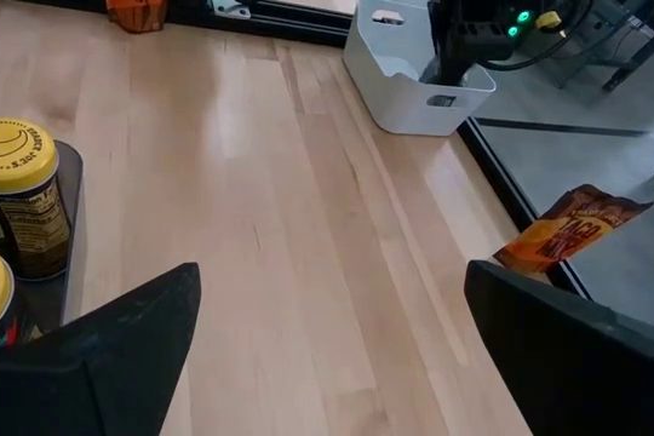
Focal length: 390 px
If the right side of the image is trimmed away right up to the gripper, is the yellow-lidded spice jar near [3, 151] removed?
no

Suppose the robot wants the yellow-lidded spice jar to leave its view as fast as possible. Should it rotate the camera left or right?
right

